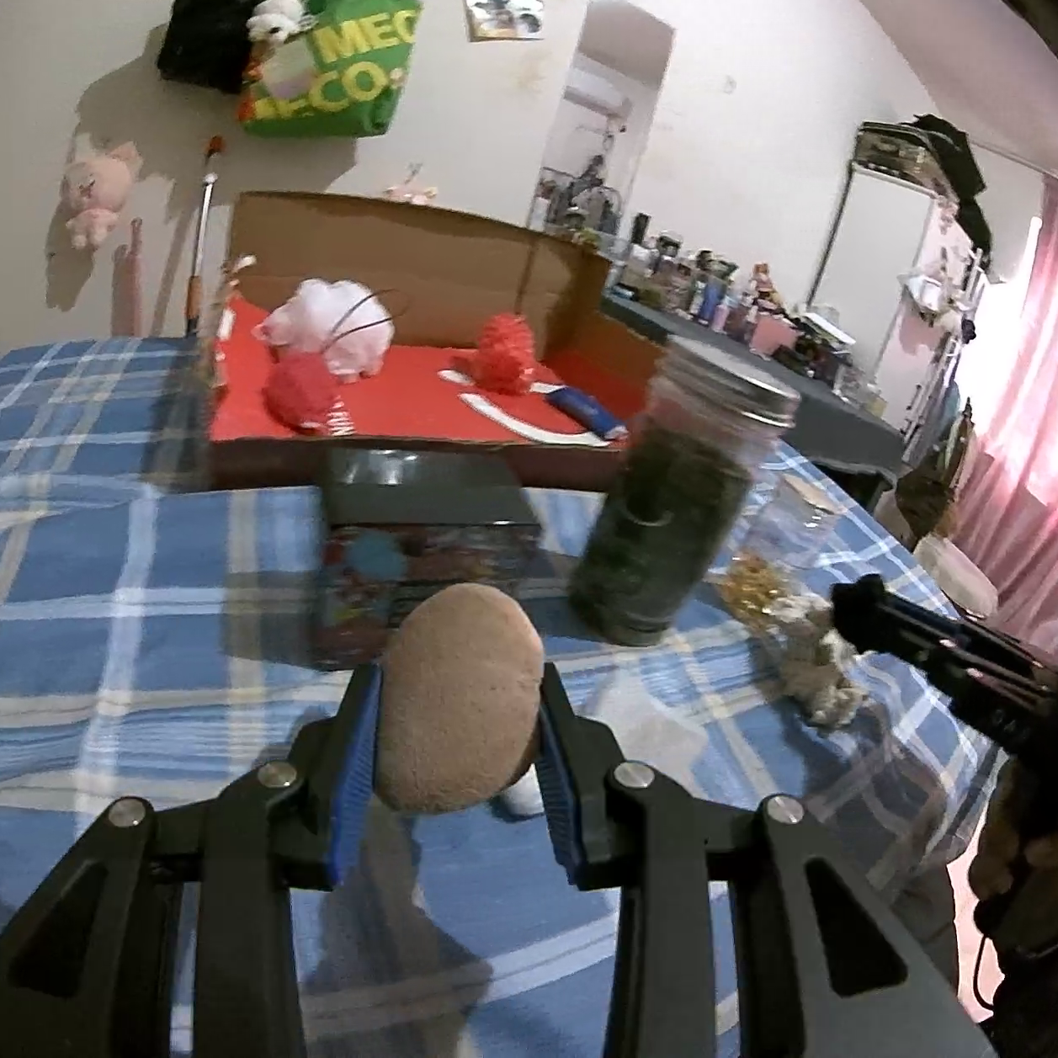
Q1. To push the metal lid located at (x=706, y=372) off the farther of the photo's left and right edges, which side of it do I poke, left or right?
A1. right

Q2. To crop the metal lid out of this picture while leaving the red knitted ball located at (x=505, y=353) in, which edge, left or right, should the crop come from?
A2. right

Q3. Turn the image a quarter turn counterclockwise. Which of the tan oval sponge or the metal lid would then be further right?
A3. the tan oval sponge

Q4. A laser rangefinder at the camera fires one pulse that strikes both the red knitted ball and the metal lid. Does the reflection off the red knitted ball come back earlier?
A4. no

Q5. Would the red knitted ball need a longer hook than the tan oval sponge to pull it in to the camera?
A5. yes

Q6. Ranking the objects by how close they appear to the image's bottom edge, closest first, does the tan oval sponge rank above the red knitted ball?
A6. yes

